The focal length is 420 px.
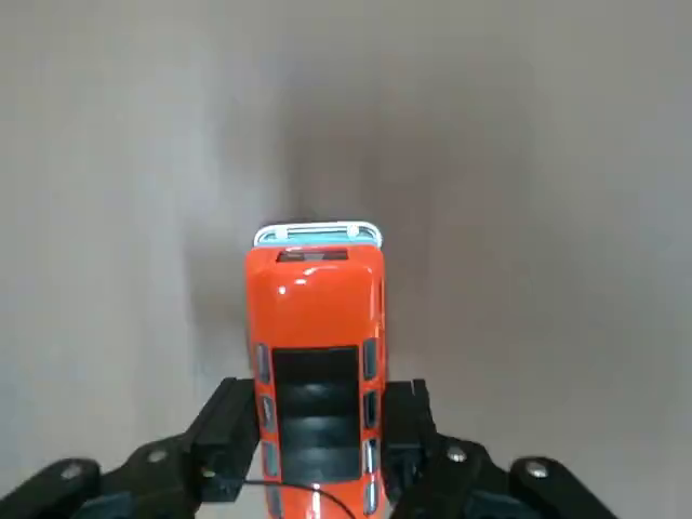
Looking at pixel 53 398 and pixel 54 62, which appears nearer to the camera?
pixel 54 62

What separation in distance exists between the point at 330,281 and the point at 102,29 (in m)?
0.13

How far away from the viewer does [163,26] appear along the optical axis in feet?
0.50

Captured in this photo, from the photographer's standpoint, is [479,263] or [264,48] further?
[479,263]

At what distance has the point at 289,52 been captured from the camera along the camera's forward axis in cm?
15.9

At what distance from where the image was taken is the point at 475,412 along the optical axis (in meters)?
0.20

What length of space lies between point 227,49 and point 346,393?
0.433ft

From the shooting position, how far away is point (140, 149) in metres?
0.16

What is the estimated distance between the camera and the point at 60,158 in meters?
0.16

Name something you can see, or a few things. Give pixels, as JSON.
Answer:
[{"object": "orange-and-blue bus", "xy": [317, 323]}]

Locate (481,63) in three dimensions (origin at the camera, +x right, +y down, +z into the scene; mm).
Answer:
(53, -81, 167)

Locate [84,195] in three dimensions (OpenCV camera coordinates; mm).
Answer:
(-104, -27, 162)

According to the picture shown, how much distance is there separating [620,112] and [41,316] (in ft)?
0.84

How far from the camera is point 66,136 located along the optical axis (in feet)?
0.52

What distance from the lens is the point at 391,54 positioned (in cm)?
16.3

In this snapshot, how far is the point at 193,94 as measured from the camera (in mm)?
159

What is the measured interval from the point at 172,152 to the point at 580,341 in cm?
20.0
